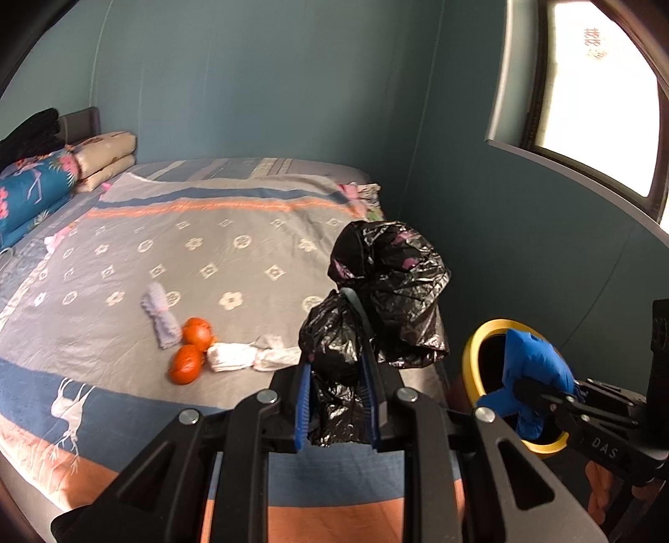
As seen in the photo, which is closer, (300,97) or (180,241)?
(180,241)

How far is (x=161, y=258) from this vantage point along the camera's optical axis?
1.726ft

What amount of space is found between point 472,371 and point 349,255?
0.982 ft

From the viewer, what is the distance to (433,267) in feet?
0.366

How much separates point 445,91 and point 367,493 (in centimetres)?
165.8

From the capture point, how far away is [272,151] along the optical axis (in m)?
1.533

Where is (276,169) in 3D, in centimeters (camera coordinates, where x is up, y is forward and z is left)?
(63.8, 130.7, 32.4)

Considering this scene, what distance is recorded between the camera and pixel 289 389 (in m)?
0.081

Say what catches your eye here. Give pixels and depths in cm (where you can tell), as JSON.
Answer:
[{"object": "white foam net", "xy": [161, 320]}, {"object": "white tissue", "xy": [247, 357], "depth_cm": 35.2}, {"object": "window", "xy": [594, 96]}, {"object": "crumpled black plastic bag", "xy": [389, 284], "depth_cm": 11.0}, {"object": "blue wad", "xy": [531, 368], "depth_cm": 13.7}, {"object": "bed", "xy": [234, 217], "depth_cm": 69.1}]

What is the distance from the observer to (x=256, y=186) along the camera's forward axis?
0.848m

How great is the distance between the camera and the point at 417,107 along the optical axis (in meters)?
1.335

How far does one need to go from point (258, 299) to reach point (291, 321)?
8.3 centimetres

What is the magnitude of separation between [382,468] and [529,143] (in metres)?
1.136

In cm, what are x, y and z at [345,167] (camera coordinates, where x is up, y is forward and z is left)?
(74.8, 153.8, -7.0)

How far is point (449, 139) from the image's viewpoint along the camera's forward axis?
1057 millimetres

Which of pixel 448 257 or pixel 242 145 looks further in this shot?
pixel 242 145

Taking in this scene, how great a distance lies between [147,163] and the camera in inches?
57.69

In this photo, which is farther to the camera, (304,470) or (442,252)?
(442,252)
